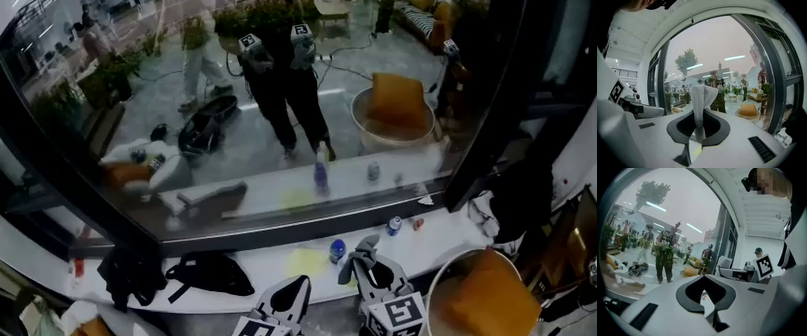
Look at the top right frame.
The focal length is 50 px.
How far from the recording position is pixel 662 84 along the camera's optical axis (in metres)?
0.798

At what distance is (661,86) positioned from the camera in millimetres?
775

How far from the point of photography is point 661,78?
2.568 ft

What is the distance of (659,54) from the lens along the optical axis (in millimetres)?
767

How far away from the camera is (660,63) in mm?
776

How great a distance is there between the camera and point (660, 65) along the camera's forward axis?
0.777 metres

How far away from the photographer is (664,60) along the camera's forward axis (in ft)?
2.791

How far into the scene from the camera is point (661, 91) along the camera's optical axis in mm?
757

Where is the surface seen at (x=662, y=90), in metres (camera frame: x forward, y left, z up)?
(0.788, 0.725, -0.126)

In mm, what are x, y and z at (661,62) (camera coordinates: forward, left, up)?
(794, 806, 428)

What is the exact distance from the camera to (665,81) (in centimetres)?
86.2
